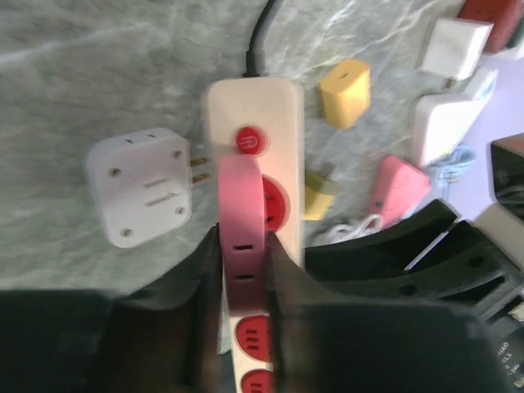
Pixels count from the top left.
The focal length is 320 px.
How much jaw opening does the white cube adapter require? Roughly is fine.
about 6 cm
Which sits further from the lens, the flat pink plug or the white cube adapter?
the white cube adapter
